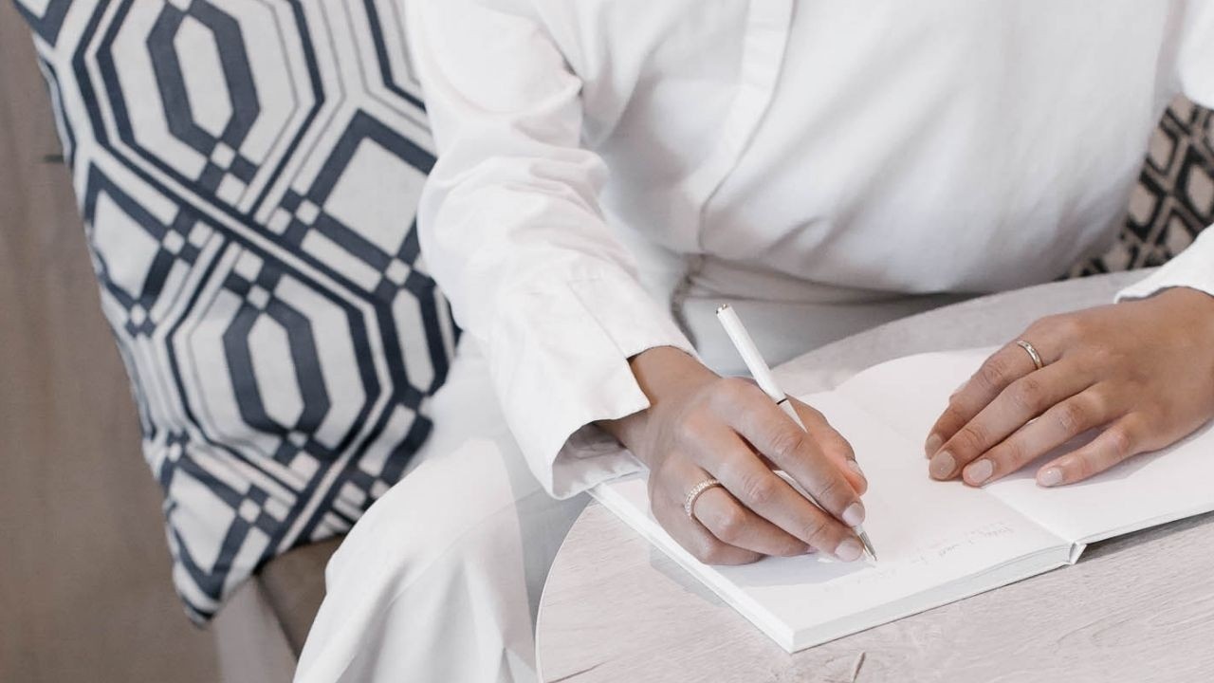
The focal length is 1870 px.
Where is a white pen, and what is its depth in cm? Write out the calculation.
Pixel: (772, 392)
Edges: (721, 306), (874, 559)
Size in pixels = √((874 − 721)² + (559 − 306)²) = 296 px
True size ≈ 13.0 cm
Distance from the camera = focal length × true size / size in pixels = 1870 × 13.0 / 296 = 82.1 cm
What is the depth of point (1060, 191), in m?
1.117
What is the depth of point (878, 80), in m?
1.041
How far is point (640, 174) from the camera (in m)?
1.125
